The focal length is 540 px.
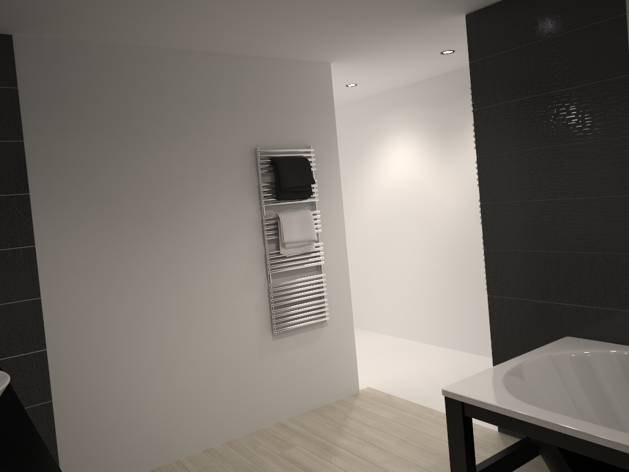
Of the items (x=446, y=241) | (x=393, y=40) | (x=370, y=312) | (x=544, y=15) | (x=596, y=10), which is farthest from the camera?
(x=370, y=312)

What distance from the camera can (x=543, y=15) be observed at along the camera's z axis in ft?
9.31

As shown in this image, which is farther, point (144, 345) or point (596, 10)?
point (144, 345)

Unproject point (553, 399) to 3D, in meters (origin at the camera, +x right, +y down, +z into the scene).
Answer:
(1.11, 0.84, 2.53)

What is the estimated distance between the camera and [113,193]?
3.15m

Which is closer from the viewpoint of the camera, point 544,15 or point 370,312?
point 544,15

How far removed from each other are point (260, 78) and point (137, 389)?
84.8 inches

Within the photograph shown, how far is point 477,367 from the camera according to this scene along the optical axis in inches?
179

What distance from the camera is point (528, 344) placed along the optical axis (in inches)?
122

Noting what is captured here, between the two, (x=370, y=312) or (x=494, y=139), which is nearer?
(x=494, y=139)

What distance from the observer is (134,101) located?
3.24 metres

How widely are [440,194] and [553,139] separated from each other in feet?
7.22

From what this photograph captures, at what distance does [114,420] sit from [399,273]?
3.23 metres

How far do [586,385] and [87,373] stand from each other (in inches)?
102

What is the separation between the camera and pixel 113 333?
3137mm

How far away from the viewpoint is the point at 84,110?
3070 millimetres

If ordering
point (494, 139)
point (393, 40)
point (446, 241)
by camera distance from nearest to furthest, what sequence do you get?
point (494, 139) < point (393, 40) < point (446, 241)

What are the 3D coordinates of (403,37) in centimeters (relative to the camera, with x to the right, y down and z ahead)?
(59, -119, 361)

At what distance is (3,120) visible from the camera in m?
2.83

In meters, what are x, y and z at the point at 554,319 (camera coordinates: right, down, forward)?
(1.30, 0.55, 2.95)

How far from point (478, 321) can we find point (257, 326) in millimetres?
2179

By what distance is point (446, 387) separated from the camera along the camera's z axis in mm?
2311

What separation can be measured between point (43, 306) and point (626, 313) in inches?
117
